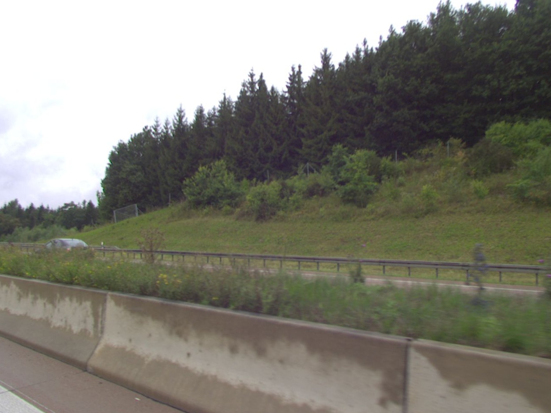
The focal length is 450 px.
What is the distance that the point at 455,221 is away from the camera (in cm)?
2967

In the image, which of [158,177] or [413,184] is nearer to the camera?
[413,184]

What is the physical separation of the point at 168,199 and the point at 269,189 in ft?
74.9

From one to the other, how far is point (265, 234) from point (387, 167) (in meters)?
12.6

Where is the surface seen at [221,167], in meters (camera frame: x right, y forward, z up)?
(-7.18, 59.67, 5.07)

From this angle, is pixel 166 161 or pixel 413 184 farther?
pixel 166 161

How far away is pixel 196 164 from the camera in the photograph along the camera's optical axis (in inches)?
2472

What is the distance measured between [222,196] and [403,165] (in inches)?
764

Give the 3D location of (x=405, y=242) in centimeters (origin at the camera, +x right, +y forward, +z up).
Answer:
(837, 2899, -228)

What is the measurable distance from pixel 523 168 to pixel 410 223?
32.1ft

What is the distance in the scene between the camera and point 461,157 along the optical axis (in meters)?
38.3

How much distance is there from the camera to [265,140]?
186ft

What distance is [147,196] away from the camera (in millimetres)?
74390

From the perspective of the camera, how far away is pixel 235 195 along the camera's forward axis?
4826 centimetres

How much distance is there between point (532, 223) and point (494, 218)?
2324mm

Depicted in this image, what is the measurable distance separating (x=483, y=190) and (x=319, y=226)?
12419mm

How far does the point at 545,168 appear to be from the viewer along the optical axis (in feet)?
99.1

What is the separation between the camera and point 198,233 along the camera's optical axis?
145 ft

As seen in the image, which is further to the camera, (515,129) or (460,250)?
(515,129)

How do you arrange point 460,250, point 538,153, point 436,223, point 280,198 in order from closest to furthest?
point 460,250, point 436,223, point 538,153, point 280,198

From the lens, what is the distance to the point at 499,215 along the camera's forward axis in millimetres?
28687

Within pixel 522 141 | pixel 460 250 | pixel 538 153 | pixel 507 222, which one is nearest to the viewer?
pixel 460 250

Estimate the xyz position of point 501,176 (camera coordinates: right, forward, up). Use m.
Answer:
(16.94, 34.06, 2.19)
